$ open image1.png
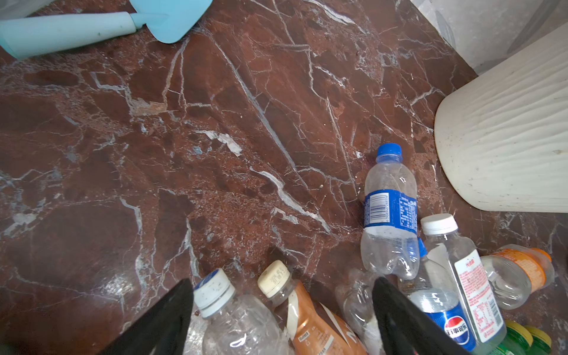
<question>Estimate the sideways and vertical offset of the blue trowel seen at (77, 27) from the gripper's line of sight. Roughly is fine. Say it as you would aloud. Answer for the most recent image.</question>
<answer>left by one hundred ninety-one millimetres, up by one hundred twenty-one millimetres</answer>
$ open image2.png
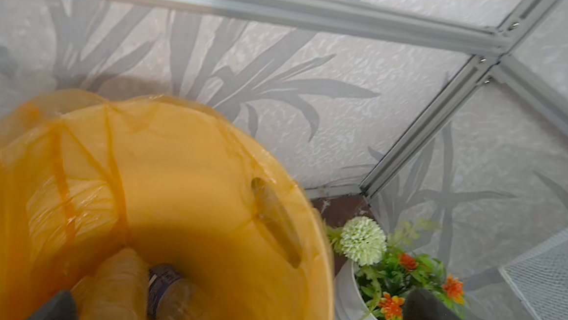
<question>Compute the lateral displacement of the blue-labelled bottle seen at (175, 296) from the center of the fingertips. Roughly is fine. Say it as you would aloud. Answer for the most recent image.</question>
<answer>left by seventy-nine millimetres</answer>
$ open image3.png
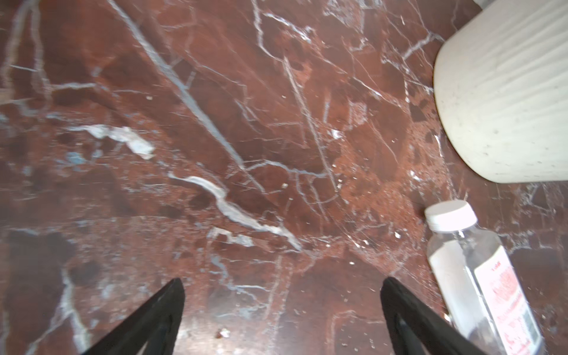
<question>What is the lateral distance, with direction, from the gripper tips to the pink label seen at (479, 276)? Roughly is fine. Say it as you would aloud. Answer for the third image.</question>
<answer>right by one hundred eighty-three millimetres</answer>
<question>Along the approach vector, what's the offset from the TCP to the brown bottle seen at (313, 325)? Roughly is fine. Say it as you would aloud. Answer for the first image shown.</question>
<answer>forty-seven millimetres</answer>
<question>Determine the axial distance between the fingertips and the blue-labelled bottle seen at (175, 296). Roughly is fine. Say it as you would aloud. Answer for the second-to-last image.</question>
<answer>two hundred sixteen millimetres</answer>
